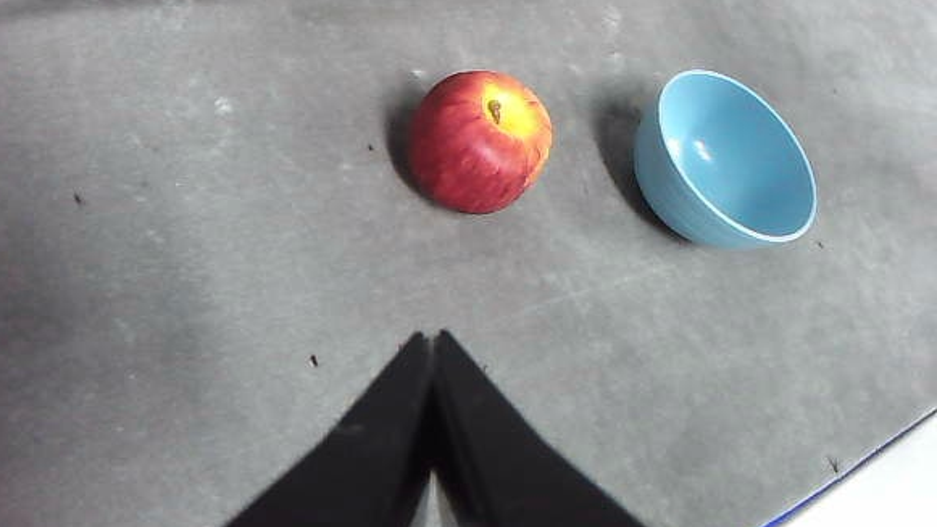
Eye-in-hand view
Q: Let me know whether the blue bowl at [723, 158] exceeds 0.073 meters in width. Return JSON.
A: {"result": true}
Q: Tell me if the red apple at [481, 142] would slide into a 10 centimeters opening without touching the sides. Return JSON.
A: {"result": true}
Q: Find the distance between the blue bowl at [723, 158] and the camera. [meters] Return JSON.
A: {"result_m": 0.513}
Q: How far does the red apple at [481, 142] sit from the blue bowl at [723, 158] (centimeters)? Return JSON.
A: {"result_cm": 23.4}
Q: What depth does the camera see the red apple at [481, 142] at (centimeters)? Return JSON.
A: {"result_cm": 36.3}
